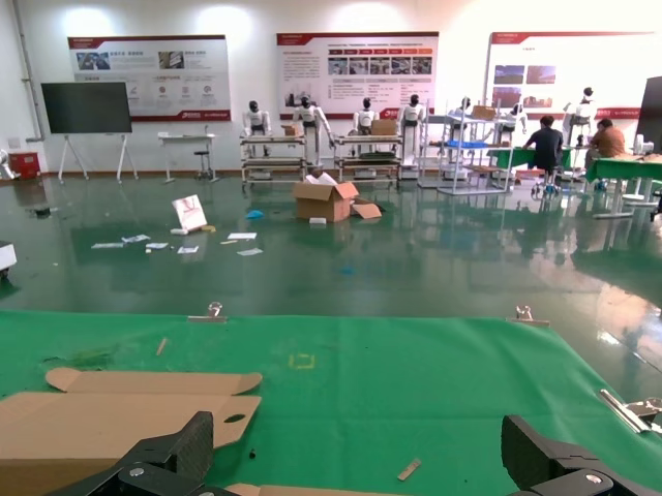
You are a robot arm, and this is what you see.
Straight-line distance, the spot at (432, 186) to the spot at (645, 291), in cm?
383.0cm
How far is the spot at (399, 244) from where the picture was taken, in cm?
400.1cm
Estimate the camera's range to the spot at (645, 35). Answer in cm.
609.5cm
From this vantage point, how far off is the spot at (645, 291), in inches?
122.4in
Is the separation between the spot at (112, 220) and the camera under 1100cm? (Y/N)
Y
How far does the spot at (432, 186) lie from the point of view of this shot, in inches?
259.7in
